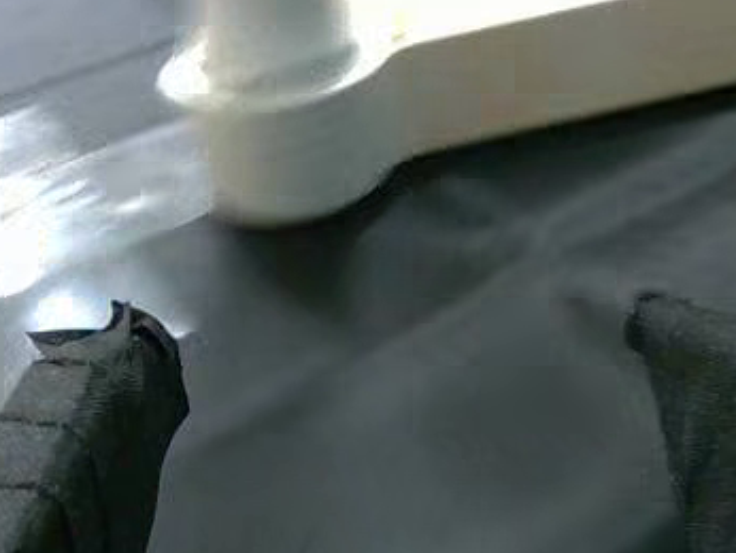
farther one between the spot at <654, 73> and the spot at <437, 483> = spot at <654, 73>
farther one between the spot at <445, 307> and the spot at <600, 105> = spot at <600, 105>
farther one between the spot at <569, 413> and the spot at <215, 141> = spot at <215, 141>
